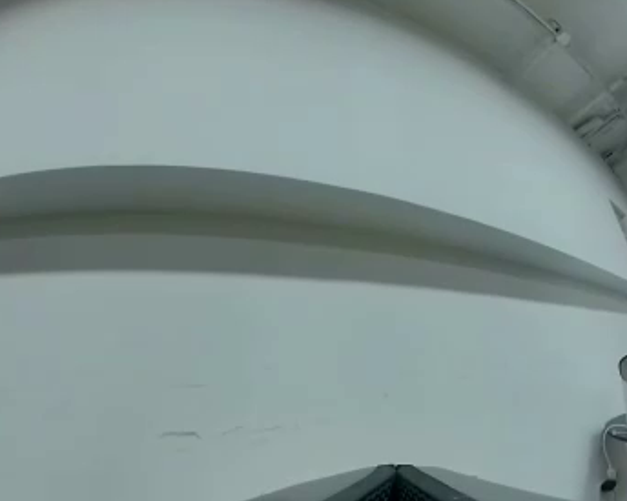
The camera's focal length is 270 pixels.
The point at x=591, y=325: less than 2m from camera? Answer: Yep
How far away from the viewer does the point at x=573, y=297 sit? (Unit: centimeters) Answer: Approx. 94.5cm
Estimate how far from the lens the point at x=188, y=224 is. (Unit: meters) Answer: Approx. 0.708m
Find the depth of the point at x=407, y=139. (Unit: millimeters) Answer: Approx. 816mm
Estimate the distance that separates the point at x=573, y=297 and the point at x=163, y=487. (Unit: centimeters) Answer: Approx. 168.7cm
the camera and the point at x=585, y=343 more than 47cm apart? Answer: Yep
